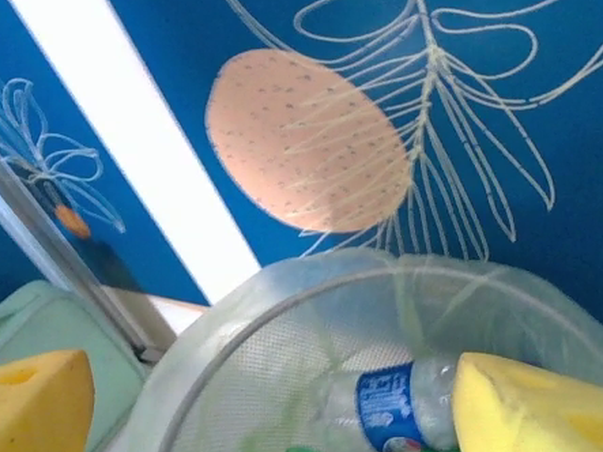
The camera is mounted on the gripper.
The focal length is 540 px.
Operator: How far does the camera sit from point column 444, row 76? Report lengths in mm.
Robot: 304
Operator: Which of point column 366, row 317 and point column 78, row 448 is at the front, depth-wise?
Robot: point column 78, row 448
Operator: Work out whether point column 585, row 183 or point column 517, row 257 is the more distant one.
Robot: point column 517, row 257
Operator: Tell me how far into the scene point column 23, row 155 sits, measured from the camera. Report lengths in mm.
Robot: 642
